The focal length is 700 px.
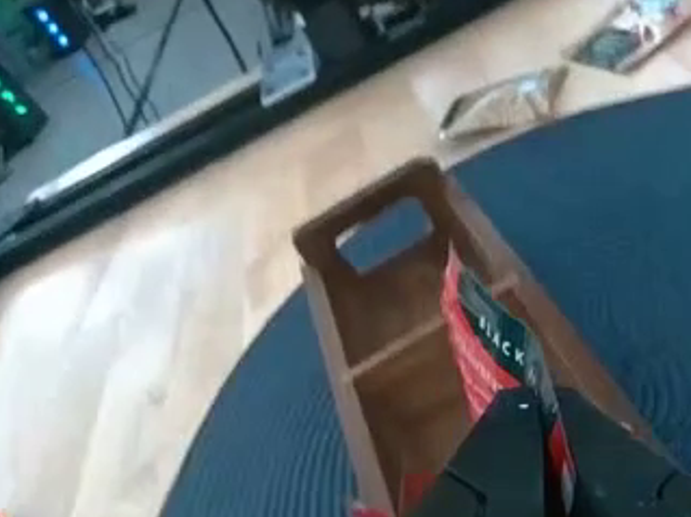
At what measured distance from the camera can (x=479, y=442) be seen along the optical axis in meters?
0.081

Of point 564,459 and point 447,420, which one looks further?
point 447,420

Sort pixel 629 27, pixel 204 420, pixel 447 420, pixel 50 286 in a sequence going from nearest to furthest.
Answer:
pixel 447 420 → pixel 204 420 → pixel 629 27 → pixel 50 286

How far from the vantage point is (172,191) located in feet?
1.944

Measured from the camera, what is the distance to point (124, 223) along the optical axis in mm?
592

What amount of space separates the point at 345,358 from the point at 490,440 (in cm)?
17.2

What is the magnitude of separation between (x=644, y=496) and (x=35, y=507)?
1.221 feet

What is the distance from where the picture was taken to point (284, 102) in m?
0.576

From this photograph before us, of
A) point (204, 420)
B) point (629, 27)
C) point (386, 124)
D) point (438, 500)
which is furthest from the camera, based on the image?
point (386, 124)

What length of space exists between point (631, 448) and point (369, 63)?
51.8cm

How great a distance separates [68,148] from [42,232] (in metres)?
3.808

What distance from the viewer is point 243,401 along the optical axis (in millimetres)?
342

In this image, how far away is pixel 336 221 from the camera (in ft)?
1.000

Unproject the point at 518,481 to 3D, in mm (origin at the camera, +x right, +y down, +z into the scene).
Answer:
(18, 23, 70)

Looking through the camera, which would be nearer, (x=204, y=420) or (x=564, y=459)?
(x=564, y=459)

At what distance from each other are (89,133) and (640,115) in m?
4.186

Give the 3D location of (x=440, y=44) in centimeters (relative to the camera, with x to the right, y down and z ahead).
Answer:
(7.5, -16.6, 54.3)

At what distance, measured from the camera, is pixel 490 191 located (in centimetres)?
36.2

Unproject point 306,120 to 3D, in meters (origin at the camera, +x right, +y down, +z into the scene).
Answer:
(-0.028, -0.108, 0.567)

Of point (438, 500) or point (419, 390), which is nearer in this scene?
point (438, 500)

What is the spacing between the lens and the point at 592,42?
1.393ft

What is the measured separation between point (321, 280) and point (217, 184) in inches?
11.20

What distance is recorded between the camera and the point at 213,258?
0.474 metres
